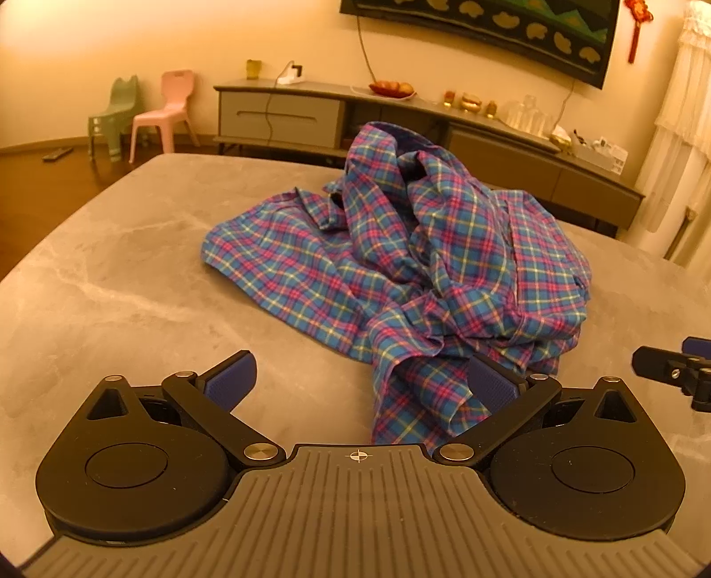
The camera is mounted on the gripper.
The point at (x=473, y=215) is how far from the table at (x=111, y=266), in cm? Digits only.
32.7

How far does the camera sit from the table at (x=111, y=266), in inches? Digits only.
10.3

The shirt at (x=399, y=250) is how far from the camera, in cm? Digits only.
25.5

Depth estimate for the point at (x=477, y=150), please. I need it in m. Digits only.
1.378

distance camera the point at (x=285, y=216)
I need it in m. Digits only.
0.308

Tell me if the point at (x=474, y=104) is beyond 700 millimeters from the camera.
yes

